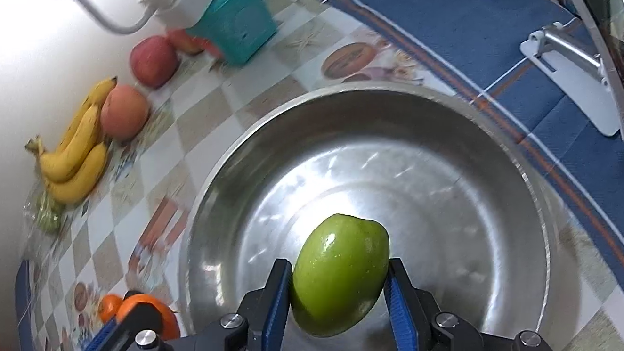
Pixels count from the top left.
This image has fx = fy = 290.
Prompt: How wide is the green fruit near column 342, row 263, so I know how far to open the claw?
Response: ~3.4 cm.

Prompt: Tell me which of the teal box and the round polished steel bowl sits nearer to the lens.
Response: The round polished steel bowl.

Prompt: what depth is the green fruit near column 342, row 263 at
Response: ~9.9 cm.

